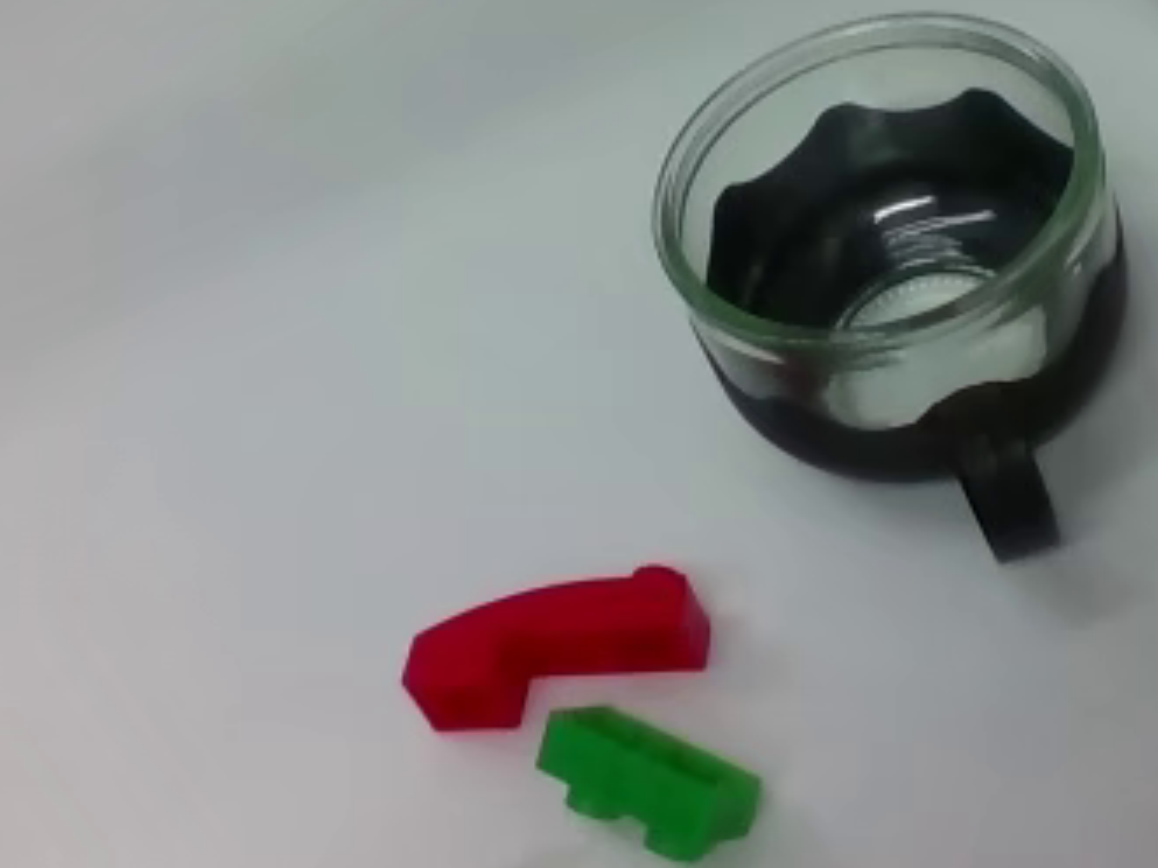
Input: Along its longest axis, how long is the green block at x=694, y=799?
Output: 3.4 cm
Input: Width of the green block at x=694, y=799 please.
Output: 1.4 cm
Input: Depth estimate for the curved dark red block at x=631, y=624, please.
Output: 34.3 cm
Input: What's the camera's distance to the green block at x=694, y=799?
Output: 31.8 cm
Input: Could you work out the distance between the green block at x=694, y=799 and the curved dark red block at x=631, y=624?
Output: 3.4 cm
